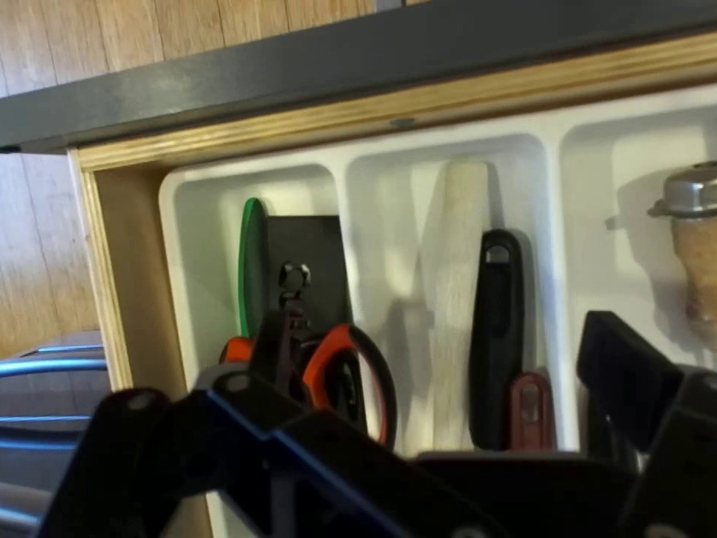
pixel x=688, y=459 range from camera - 8.9 cm
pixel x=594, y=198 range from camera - 26.9 cm
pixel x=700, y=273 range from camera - 24.2 cm
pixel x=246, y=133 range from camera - 22.2 cm
